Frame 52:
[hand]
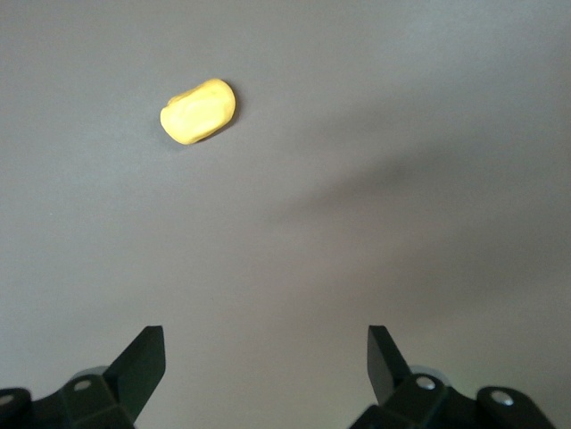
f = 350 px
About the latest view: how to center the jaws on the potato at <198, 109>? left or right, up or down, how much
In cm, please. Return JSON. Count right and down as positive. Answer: {"right_cm": -9.6, "down_cm": -16.8}
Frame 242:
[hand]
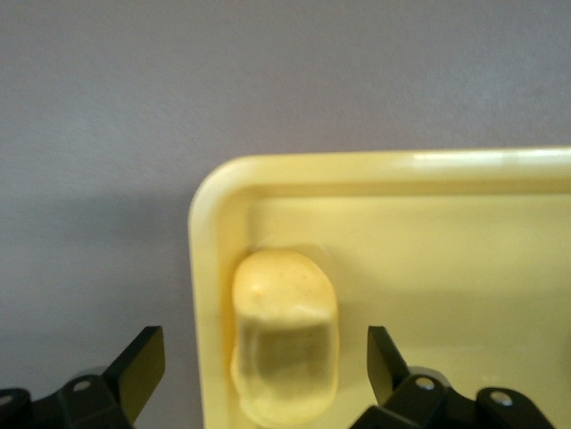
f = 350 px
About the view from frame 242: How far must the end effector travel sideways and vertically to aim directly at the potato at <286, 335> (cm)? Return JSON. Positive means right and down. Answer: {"right_cm": 1.0, "down_cm": 0.0}
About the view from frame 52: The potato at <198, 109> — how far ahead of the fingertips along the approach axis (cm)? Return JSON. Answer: {"result_cm": 25.8}
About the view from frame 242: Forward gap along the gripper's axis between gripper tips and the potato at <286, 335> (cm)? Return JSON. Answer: {"result_cm": 1.4}
